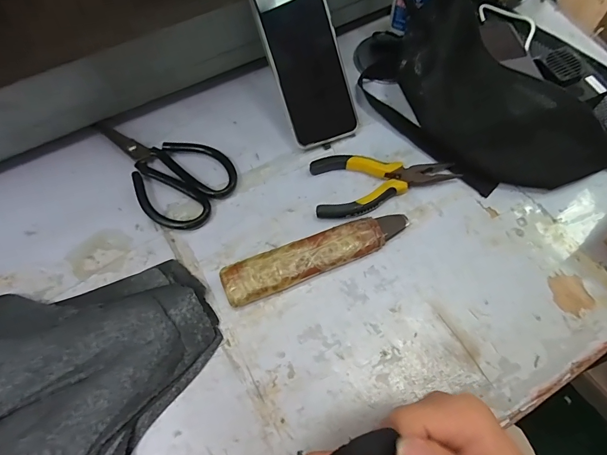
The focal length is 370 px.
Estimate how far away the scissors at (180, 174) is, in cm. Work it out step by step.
Opposite edges: (102, 134), (232, 162)
Real size across the line of sight ≈ 14.0 cm
Size in the image = √((232 - 102)² + (162 - 134)²) = 133 px
Depth = focal length · real size / size in the image = 370 · 14.0 / 133 = 38.9 cm
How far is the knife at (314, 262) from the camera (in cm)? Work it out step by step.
Opposite edges: (224, 290), (408, 219)
Real size across the line of sight ≈ 19.2 cm
Size in the image = √((408 - 224)² + (290 - 219)²) = 197 px
Depth = focal length · real size / size in the image = 370 · 19.2 / 197 = 36.1 cm
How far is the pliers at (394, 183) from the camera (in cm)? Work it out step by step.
Opposite edges: (310, 165), (460, 176)
Real size across the line of sight ≈ 15.9 cm
Size in the image = √((460 - 310)² + (176 - 165)²) = 150 px
Depth = focal length · real size / size in the image = 370 · 15.9 / 150 = 39.2 cm
